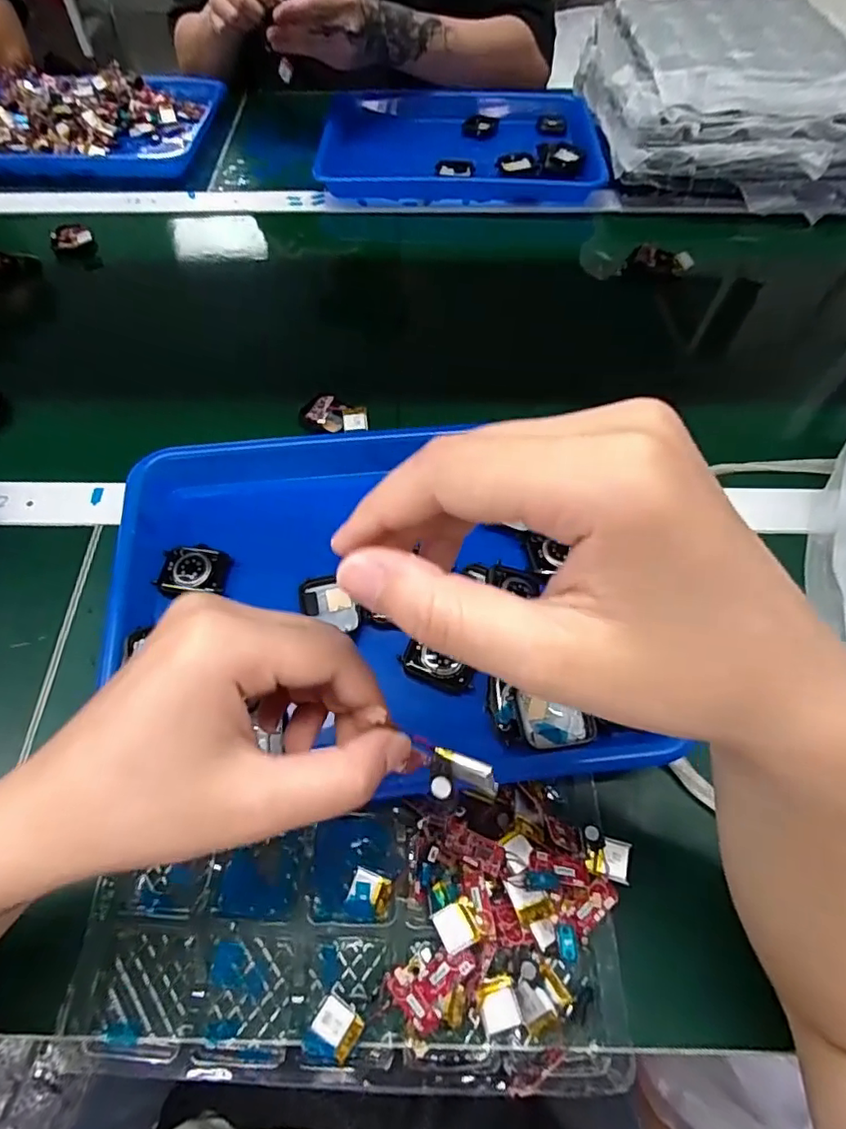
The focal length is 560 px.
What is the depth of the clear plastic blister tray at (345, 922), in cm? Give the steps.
Opposite edges: (59, 1013), (623, 991)
Physical size ≈ 28.2 cm
Size in pixels = sqrt((623 - 59)^2 + (1013 - 991)^2) = 564 px
Distance = focal length * physical size / size in pixels = 560 * 28.2 / 564 = 28.0 cm
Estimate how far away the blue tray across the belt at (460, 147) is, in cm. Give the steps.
Opposite edges: (315, 155), (607, 157)
Physical size ≈ 36.0 cm
Size in pixels = sqrt((607 - 315)^2 + (157 - 155)^2) = 292 px
Distance = focal length * physical size / size in pixels = 560 * 36.0 / 292 = 69.0 cm
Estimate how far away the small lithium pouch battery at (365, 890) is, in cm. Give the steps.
Opposite edges: (376, 872), (360, 921)
Physical size ≈ 2.7 cm
Size in pixels = sqrt((376 - 360)^2 + (921 - 872)^2) = 52 px
Distance = focal length * physical size / size in pixels = 560 * 2.7 / 52 = 29.1 cm
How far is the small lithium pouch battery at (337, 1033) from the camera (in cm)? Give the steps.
Opposite edges: (352, 1005), (322, 1057)
Physical size ≈ 2.8 cm
Size in pixels = sqrt((352 - 322)^2 + (1057 - 1005)^2) = 60 px
Distance = focal length * physical size / size in pixels = 560 * 2.8 / 60 = 26.1 cm
